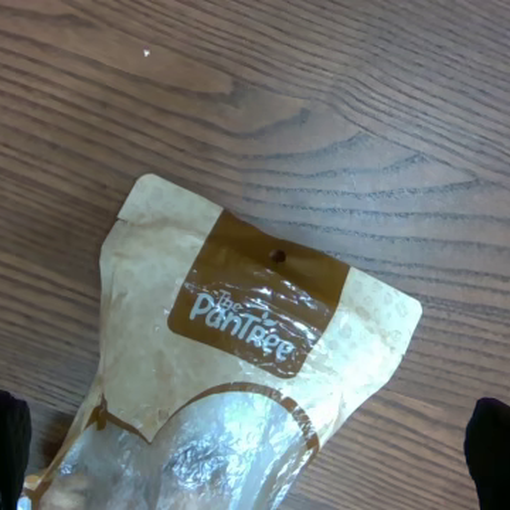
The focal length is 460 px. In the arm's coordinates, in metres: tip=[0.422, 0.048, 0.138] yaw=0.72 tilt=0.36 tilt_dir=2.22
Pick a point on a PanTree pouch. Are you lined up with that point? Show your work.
PanTree pouch: at (257, 335)
Spot straight below the gripper: (236, 303)
Gap right in the picture ≈ 0.010 m
Gap up in the picture ≈ -0.016 m
Picture right, in the arm's axes = (cos(yaw), sin(yaw)) = (cos(0.72), sin(0.72)) = (0.752, 0.659)
Picture up, in the arm's axes = (-sin(yaw), cos(yaw)) = (-0.659, 0.752)
Move = gap right × picture right + gap up × picture up = 0.010 × (0.752, 0.659) + (-0.016) × (-0.659, 0.752) = (0.018, -0.005) m
New position = tip + move = (0.422, 0.048) + (0.018, -0.005) = (0.440, 0.043) m
Distance to move = √(0.018² + (-0.005)²) = 0.019 m
Lined up (within 0.02 m)? 0.019 < 0.02, so yes
